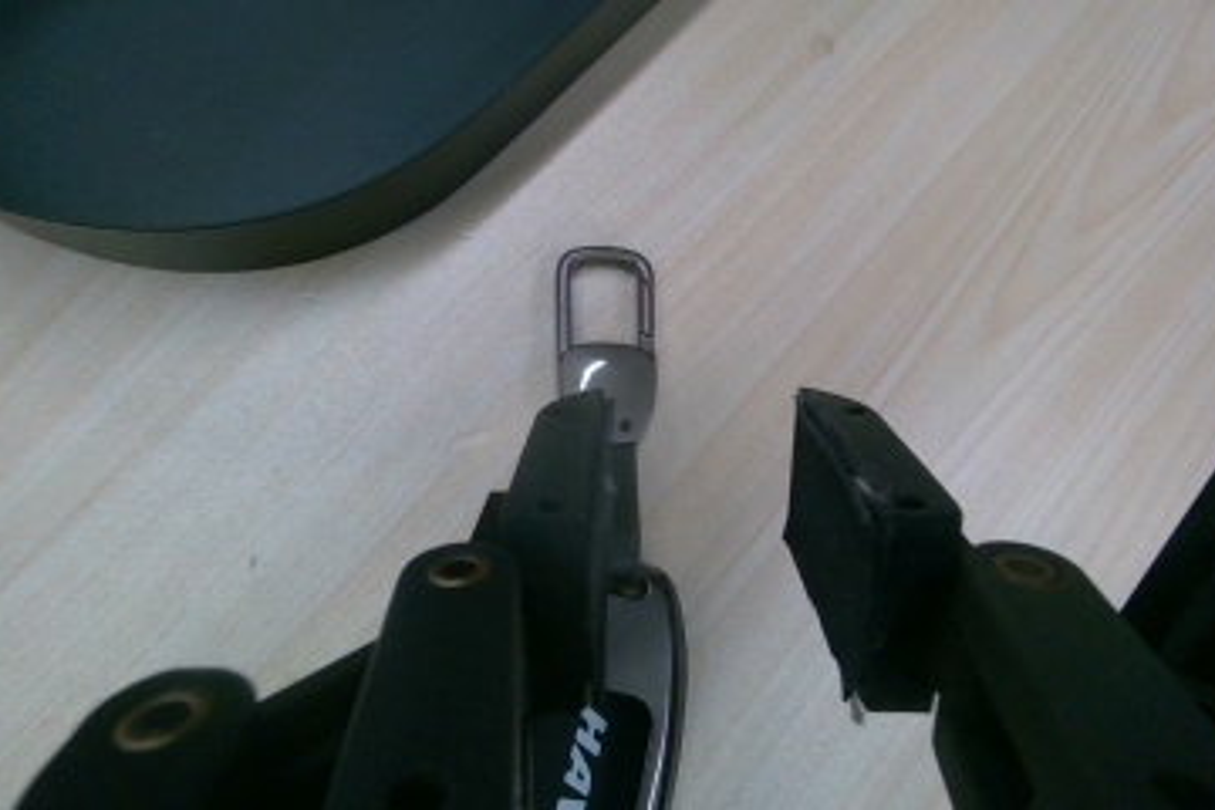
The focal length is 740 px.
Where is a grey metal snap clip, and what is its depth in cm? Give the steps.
Pixel: (599, 366)
Opposite edges: (558, 345), (653, 345)
Span in the image = 653 - 558 = 95 px
Physical span ~ 2.1 cm
Distance = focal length * physical span / span in the image = 740 * 2.1 / 95 = 16.4 cm
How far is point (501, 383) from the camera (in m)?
0.157
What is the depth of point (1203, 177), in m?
0.199
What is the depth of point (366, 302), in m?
0.152
